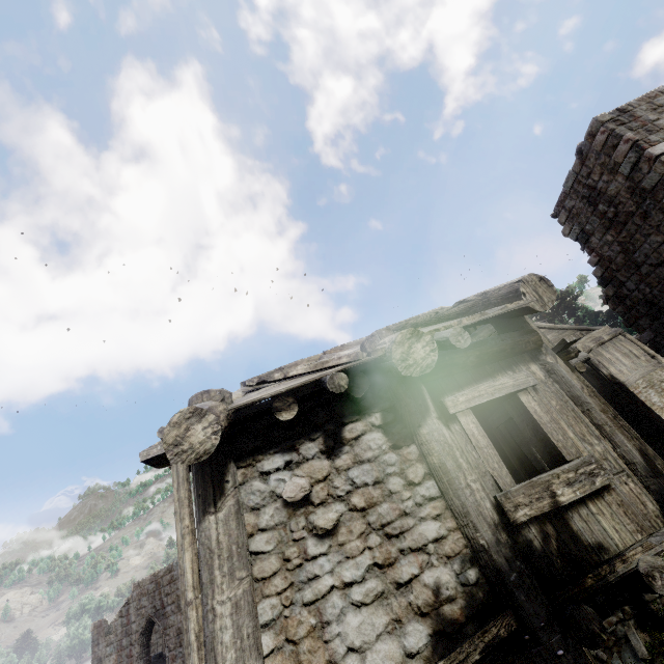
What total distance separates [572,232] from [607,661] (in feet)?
45.0

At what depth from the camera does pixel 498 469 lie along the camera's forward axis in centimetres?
393

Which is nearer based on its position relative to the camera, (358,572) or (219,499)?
(358,572)

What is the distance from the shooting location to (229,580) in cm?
311

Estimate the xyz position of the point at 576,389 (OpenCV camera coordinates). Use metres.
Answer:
(3.27, 0.77, 4.45)

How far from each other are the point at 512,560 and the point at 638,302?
549 inches

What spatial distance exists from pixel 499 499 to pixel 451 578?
0.98 m

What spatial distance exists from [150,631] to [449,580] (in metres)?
23.5

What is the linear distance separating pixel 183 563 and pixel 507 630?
7.06 metres

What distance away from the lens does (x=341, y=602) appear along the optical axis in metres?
3.12

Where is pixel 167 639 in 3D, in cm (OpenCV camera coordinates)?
(-862, 1613, 1741)

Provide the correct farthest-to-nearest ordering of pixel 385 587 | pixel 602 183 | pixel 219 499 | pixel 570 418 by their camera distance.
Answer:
1. pixel 602 183
2. pixel 570 418
3. pixel 219 499
4. pixel 385 587

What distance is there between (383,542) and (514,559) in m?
1.25

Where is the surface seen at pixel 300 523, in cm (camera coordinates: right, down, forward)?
(-34, 203, 353)

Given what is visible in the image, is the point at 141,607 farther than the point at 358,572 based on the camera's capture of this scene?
Yes

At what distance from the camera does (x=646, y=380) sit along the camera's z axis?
17.9 m

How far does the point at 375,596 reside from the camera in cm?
315

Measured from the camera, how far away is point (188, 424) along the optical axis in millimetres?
3314

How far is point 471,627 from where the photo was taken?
3002mm

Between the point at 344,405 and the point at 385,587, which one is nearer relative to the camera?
the point at 385,587

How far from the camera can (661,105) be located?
34.6 ft

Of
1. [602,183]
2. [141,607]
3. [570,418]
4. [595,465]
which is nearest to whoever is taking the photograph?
[595,465]

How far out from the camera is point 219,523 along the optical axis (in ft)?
11.1
